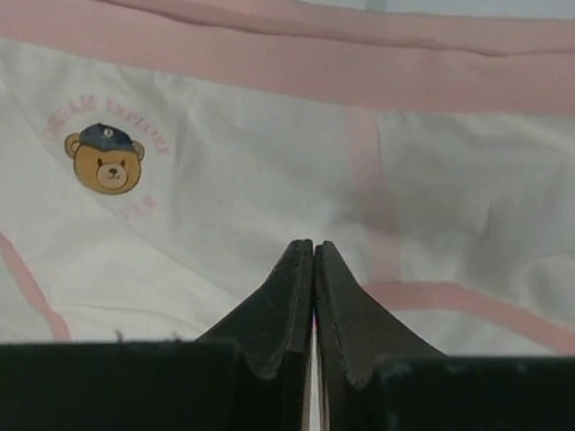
(1) in this photo, which way does the pink waistband at [350, 57] have to slide to end up at the garment at [96, 148]: right or left?
(A) right
(B) left
Solution: (B) left
(2) Pick down or up: on screen, which way is the garment at [96, 148] from the pink waistband at [350, 57]?
(A) down
(B) up
Solution: (A) down
